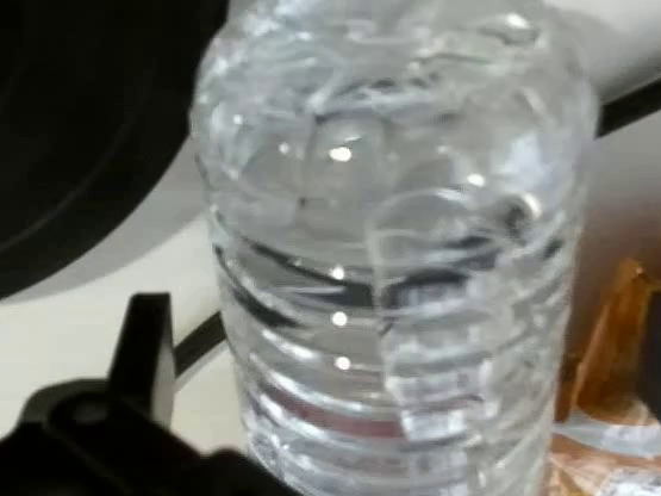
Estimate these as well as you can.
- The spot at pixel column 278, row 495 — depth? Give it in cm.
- 9.2 cm
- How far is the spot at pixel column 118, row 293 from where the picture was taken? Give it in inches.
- 7.7 in
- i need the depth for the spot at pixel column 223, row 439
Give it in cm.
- 23.4 cm
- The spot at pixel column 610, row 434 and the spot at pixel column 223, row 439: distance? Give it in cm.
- 9.7 cm
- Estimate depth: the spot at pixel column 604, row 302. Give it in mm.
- 209 mm
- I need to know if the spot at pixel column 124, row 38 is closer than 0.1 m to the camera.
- no
